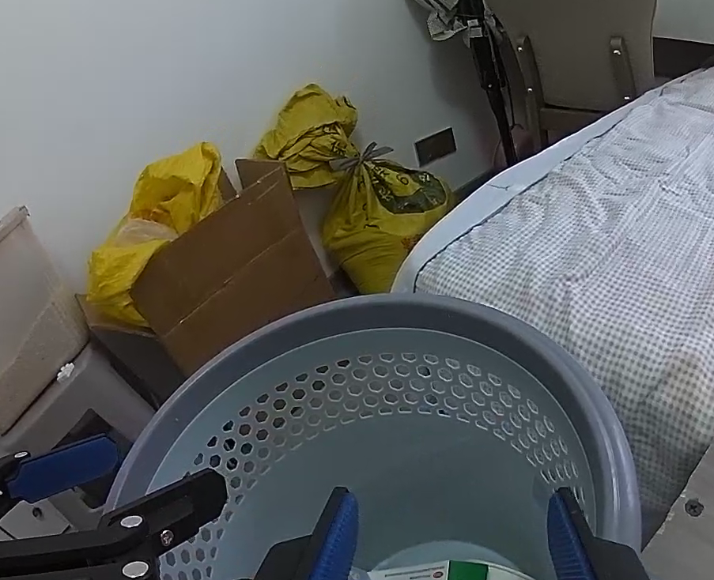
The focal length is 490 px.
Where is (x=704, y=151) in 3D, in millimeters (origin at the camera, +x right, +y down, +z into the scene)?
(487, -235, 563)

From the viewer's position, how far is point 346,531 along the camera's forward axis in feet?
0.34

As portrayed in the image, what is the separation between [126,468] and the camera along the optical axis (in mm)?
245

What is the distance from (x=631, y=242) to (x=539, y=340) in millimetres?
303

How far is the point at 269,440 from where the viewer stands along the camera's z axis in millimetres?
319

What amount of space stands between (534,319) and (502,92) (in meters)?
1.18

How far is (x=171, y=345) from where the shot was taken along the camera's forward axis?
3.034 ft

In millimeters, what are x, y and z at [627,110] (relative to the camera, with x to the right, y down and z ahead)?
(476, -364, 768)

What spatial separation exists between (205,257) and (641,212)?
75.0 centimetres

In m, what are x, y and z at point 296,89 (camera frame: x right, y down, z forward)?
(-0.183, -0.550, 1.249)

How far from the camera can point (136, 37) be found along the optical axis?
977mm

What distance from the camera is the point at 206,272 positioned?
0.93 metres

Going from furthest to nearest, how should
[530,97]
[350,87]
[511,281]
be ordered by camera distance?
[350,87]
[530,97]
[511,281]

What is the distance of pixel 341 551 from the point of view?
0.10 meters

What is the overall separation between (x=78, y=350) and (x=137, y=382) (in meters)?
0.26

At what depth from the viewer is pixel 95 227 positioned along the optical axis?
1.05m

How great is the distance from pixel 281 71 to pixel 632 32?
33.91 inches

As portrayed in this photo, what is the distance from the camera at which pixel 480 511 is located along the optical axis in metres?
0.32

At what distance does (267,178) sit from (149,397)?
0.54m

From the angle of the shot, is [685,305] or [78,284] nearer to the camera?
[685,305]

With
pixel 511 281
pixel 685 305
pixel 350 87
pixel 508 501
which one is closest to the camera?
pixel 508 501

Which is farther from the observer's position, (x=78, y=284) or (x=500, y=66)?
(x=500, y=66)
